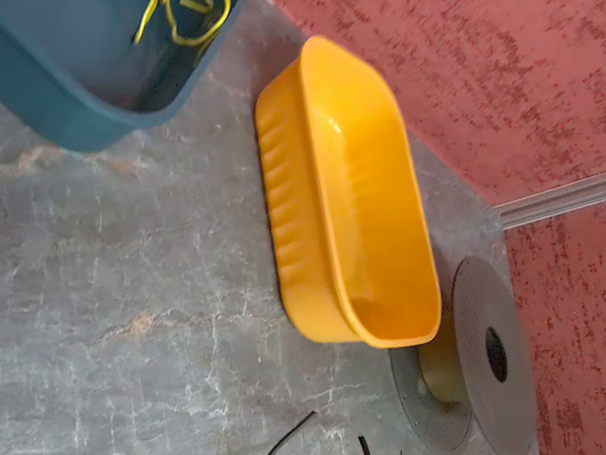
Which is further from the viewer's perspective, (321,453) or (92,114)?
(321,453)

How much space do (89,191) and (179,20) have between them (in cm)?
16.5

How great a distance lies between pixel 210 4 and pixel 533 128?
1.824 feet

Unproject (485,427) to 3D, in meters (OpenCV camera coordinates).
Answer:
(0.161, 0.175, 0.454)

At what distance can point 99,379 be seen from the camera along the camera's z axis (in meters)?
0.23

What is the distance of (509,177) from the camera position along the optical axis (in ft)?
2.85

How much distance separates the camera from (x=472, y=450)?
583 millimetres

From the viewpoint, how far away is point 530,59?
638mm

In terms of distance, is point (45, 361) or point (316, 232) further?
point (316, 232)

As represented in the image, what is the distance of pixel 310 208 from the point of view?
0.35m

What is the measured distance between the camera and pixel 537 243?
93.4cm

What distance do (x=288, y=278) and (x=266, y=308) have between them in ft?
0.10

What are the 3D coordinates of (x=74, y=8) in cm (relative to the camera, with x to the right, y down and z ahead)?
(-15.0, -13.5, 27.7)

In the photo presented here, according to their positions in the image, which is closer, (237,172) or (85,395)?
(85,395)

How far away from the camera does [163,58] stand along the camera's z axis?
33.0 centimetres

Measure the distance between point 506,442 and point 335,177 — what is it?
29.5cm

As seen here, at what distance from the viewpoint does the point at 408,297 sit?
45.6 centimetres

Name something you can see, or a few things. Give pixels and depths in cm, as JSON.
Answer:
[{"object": "spool", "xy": [495, 360], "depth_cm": 53.6}]
